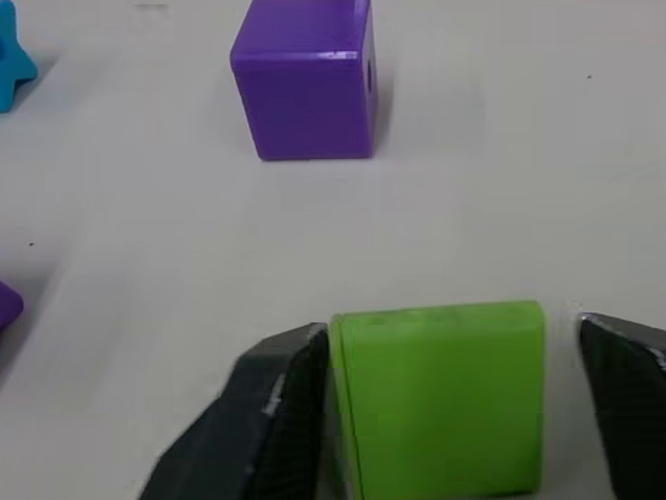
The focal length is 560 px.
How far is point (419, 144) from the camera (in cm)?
13.8
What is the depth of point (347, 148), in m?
0.133
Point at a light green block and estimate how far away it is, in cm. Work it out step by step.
Location: (439, 402)
Edge pixels: (335, 412), (543, 396)
Span in pixels = sqrt((543 - 335)^2 + (412 - 396)^2) = 209 px
Physical span: about 3.3 cm
Depth = focal length * physical span / span in pixels = 560 * 3.3 / 209 = 8.8 cm
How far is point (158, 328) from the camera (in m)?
0.106
